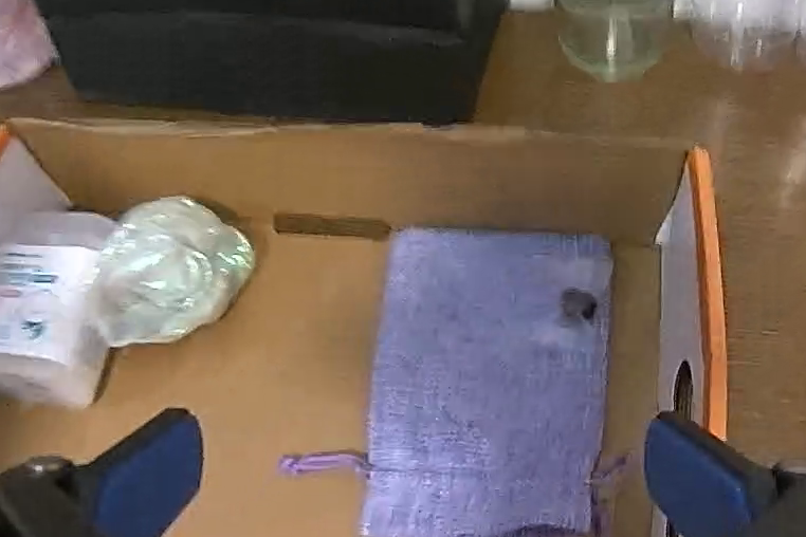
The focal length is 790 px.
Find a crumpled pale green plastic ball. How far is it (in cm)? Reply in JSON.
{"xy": [170, 267], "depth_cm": 31.6}
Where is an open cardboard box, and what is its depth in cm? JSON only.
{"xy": [699, 278], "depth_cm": 26.8}
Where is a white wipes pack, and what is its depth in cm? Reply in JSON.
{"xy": [43, 310], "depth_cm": 31.7}
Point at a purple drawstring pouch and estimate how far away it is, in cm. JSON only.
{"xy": [488, 384], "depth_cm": 31.2}
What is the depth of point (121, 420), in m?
0.329
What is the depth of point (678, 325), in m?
0.291
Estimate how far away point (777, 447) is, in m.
0.288
